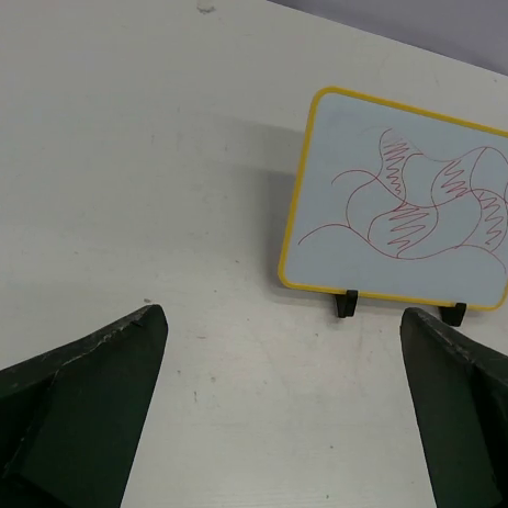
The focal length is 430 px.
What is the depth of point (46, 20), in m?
0.517
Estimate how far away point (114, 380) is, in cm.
11.1
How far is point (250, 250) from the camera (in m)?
0.497
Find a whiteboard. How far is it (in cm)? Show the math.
Location: (413, 207)
Opposite edges: (390, 299), (436, 114)
Span in the image = sqrt((436 - 390)**2 + (299 - 114)**2) = 191 px
Real span ~ 20.7 cm
Distance from the camera = focal length * real span / span in the image = 430 * 20.7 / 191 = 46.6 cm
